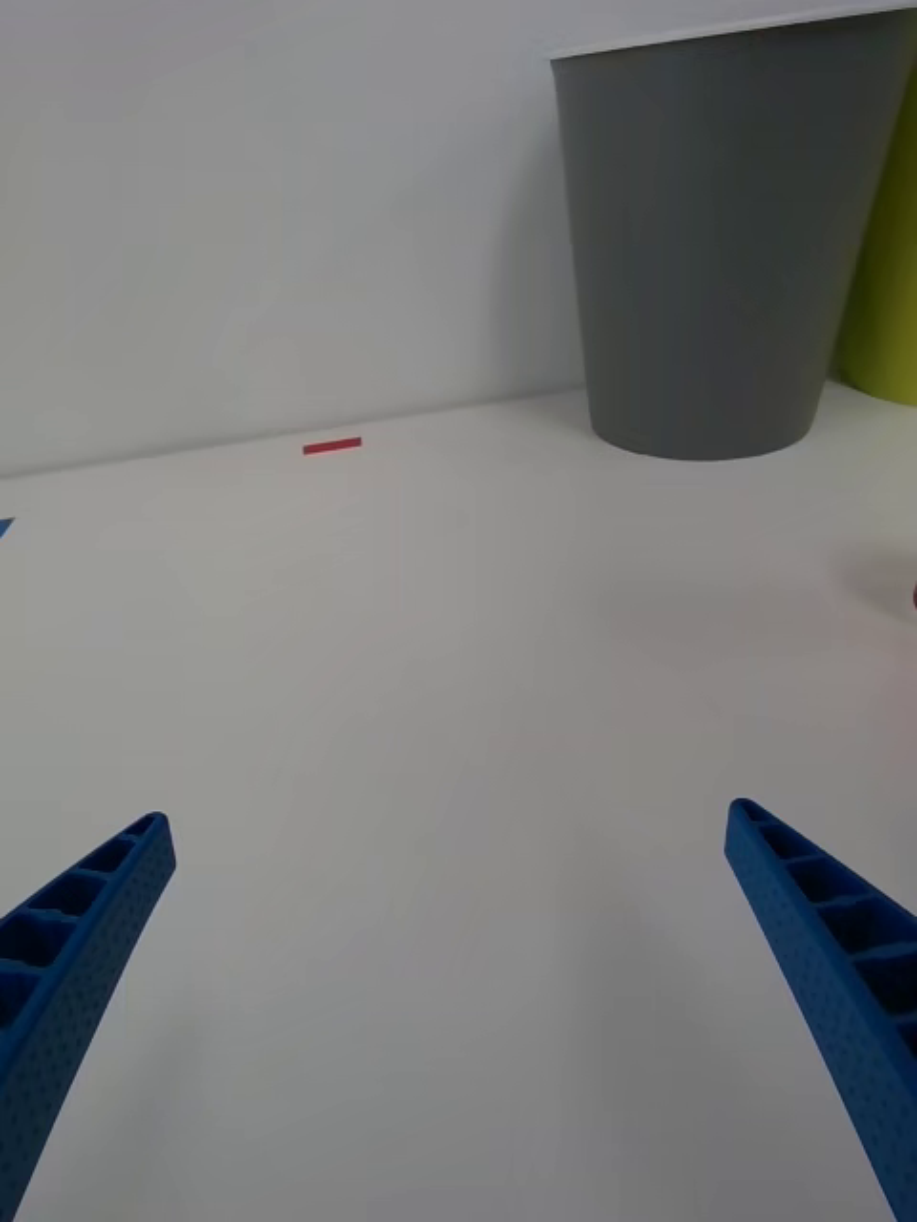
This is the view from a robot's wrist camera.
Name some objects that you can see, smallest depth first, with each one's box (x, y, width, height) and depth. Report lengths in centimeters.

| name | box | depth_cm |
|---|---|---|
| gray bucket | [552, 11, 363, 449] | 39.3 |
| red object | [302, 435, 61, 21] | 58.5 |

